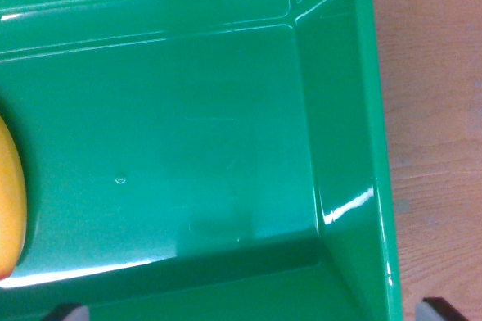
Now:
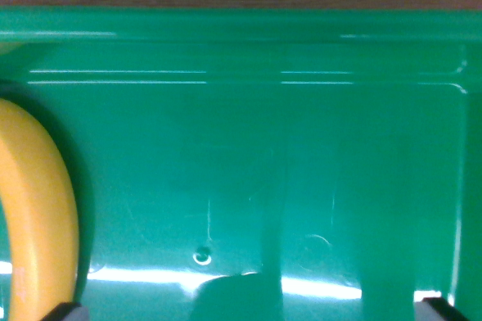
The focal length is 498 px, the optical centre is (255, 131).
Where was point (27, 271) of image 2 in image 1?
out of view
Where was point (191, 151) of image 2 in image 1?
[99, 101]
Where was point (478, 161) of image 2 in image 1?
[308, 78]
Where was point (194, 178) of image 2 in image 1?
[105, 121]
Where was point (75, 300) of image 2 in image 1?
[31, 225]
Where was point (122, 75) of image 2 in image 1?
[37, 51]
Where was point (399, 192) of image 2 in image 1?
[261, 111]
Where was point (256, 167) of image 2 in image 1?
[151, 107]
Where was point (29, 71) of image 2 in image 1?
out of view
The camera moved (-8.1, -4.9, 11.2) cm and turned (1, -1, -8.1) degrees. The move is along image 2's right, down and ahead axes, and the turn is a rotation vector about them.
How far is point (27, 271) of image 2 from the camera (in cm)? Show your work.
Same point in image 1: out of view, so can't triangulate
Depth: about 28.9 cm
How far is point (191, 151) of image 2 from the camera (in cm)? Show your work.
Same point in image 1: (99, 101)
Lens distortion: small
Without the rotation = (99, 101) rotated by (-1, 1, 8.1) degrees = (114, 89)
Shift in x = 114 - 191 = -77 px
Pixels from centre = 114 - 255 = -141 px
Depth = (focal length * move right - pixels from centre * move ahead) / shift = (498 * (-8.1) - (-141) * 11.2) / (-77) = (-4033.8 - (-1579.2)) / (-77) = -2454.6 / (-77) = 31.9 cm
